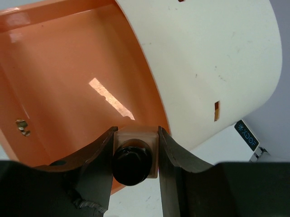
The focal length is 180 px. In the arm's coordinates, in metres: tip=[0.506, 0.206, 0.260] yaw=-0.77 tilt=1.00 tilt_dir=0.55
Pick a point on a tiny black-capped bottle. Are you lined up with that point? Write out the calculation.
Tiny black-capped bottle: pixel (134, 159)
Going straight down, the gripper lands at: (137, 130)
Error right in the picture ≈ -0.016 m
Error up in the picture ≈ -0.015 m
Picture right, in the arm's axes = (cos(yaw), sin(yaw)) = (cos(-0.77), sin(-0.77)) = (0.718, -0.696)
Picture up, in the arm's axes = (-sin(yaw), cos(yaw)) = (0.696, 0.718)
Move = error right * picture right + error up * picture up = -0.016 * (0.718, -0.696) + (-0.015) * (0.696, 0.718) = (-0.022, 0.000) m
Goal = tip + move = (0.506, 0.206) + (-0.022, 0.000) = (0.484, 0.206) m
Distance to move = sqrt((-0.022)^2 + 0.000^2) = 0.022 m
Lined up (within 0.02 m)? 0.022 >= 0.02, so no
